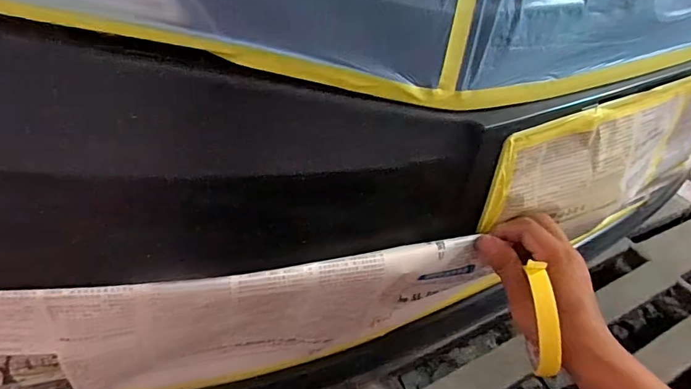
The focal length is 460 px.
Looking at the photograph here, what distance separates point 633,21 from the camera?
0.387 m

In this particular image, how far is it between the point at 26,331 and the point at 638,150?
552mm

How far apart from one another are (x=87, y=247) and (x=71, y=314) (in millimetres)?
49

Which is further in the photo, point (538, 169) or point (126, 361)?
point (538, 169)

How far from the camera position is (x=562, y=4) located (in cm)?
34.2

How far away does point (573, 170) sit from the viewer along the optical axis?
1.380 feet

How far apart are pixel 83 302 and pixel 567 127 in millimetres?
387

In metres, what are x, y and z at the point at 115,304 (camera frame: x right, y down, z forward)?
(-0.152, 0.073, 0.312)

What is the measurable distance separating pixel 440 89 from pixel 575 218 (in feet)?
0.739

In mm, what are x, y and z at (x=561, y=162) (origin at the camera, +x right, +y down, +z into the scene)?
(191, -28, 406)

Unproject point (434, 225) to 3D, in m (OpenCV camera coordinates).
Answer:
(0.076, 0.026, 0.391)

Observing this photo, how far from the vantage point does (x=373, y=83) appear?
305 millimetres

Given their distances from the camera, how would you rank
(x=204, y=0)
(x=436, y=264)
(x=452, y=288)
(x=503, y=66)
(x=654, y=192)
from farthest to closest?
(x=654, y=192) → (x=452, y=288) → (x=436, y=264) → (x=503, y=66) → (x=204, y=0)

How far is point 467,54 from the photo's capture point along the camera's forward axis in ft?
1.054

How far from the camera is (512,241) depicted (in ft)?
1.275

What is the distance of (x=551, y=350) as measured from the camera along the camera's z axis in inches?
13.04

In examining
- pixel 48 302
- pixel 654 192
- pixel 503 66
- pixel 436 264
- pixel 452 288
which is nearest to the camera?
pixel 48 302

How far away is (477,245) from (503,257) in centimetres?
2.4

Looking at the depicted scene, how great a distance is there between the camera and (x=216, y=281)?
32.6cm

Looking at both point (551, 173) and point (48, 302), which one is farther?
point (551, 173)

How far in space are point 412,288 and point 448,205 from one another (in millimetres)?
138

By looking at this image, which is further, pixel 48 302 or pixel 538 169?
pixel 538 169

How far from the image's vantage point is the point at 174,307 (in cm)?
33.0
